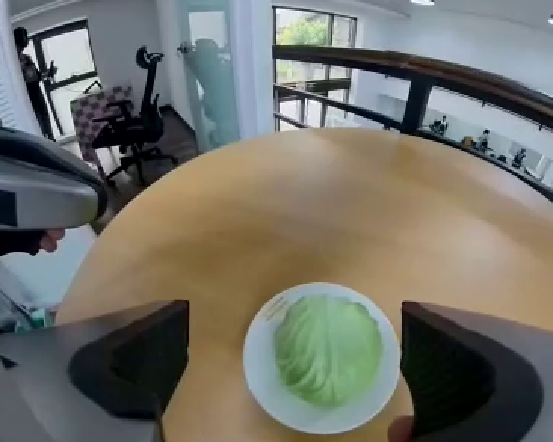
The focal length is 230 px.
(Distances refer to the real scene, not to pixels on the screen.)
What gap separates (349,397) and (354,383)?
13 mm

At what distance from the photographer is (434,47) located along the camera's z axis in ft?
12.928

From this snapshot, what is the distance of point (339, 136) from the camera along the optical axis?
0.594m

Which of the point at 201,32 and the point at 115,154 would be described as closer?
the point at 201,32

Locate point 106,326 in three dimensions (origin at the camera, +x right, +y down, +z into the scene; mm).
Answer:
(-47, 30, 54)

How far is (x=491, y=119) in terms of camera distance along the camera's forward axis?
346.6 centimetres

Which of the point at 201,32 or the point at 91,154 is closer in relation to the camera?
the point at 201,32

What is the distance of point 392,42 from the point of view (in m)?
4.801

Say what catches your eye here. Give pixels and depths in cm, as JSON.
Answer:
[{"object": "dish", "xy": [262, 391], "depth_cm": 18.8}, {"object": "cabbage", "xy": [330, 350], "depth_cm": 19.2}]

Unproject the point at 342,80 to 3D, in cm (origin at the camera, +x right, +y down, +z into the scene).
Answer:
(166.5, -360.4, 504.4)

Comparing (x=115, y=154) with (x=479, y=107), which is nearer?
(x=115, y=154)

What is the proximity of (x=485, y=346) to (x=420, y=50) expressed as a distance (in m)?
7.140

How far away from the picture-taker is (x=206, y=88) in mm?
1336

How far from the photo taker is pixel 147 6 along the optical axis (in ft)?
7.430

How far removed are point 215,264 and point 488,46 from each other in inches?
260.24

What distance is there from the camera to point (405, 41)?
4.471 m

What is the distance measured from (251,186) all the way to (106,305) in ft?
1.002

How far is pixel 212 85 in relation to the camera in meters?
1.229
